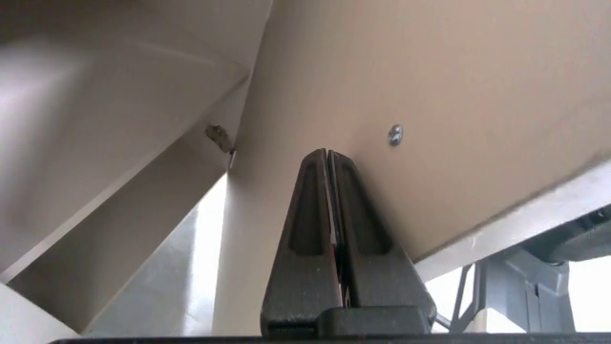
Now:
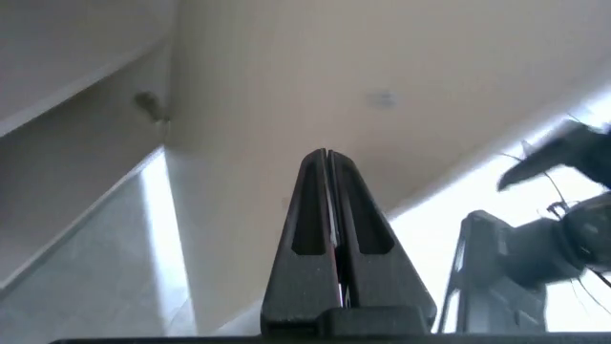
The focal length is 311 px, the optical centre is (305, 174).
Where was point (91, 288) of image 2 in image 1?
[159, 309]
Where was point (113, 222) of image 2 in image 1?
[174, 245]
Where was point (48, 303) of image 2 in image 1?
[122, 324]
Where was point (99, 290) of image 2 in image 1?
[166, 311]
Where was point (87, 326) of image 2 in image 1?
out of view
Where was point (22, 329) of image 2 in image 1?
out of view
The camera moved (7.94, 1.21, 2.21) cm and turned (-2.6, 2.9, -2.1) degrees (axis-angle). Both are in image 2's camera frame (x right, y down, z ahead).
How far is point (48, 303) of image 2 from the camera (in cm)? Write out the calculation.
Match in image 1: (122, 324)
Lens distortion: too large to triangulate
Estimated depth ≈ 54.1 cm
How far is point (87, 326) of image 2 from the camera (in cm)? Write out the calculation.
Match in image 1: out of view, so can't triangulate
Estimated depth ≈ 55.6 cm
